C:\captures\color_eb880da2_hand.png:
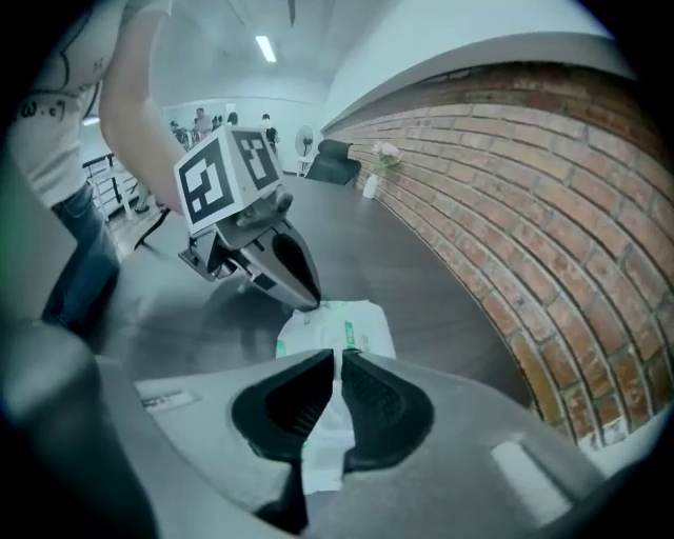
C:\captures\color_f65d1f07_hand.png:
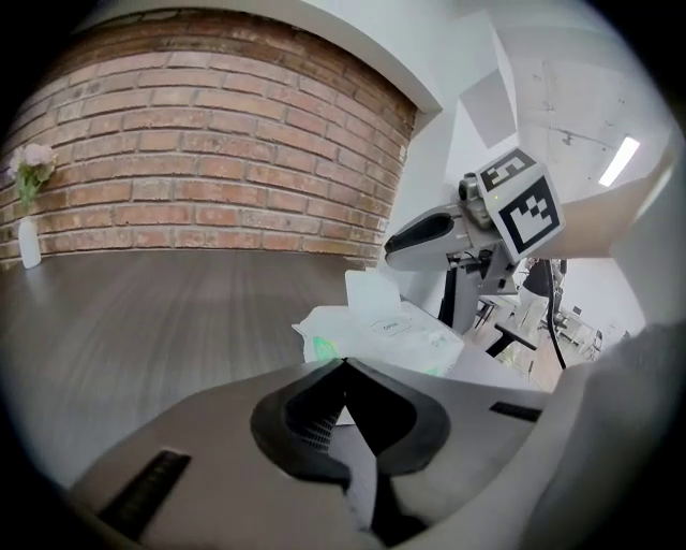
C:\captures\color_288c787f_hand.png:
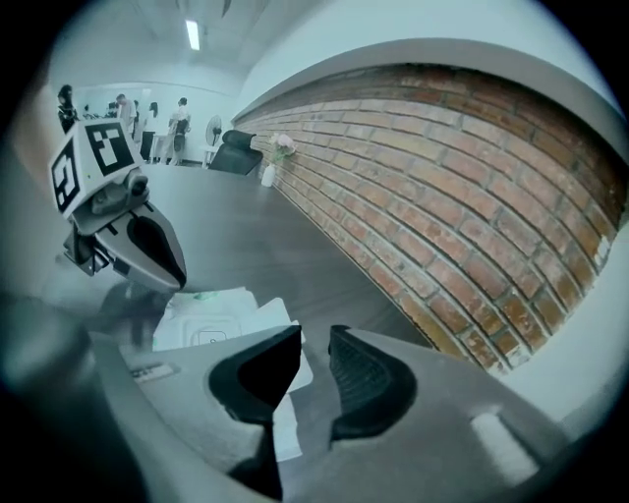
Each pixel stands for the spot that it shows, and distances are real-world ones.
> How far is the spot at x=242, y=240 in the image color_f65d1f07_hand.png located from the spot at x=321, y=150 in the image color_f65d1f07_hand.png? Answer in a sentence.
I'd say 0.353 meters.
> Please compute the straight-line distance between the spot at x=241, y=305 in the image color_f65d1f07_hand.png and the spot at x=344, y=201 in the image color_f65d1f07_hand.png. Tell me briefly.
About 0.456 meters, straight-line.
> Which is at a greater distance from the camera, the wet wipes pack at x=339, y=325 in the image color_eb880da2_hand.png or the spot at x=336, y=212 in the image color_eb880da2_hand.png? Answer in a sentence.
That's the spot at x=336, y=212 in the image color_eb880da2_hand.png.
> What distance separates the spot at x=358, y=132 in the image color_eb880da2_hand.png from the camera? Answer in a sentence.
It's about 1.257 meters away.
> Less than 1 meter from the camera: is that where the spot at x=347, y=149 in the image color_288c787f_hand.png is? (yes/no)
Yes.
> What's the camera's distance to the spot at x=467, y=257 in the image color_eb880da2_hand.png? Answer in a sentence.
Its depth is about 0.390 meters.
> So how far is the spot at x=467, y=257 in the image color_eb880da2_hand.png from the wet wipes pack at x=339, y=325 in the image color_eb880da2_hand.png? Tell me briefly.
Somewhere around 0.447 meters.
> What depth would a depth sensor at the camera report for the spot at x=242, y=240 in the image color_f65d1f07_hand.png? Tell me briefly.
0.404 meters, roughly.
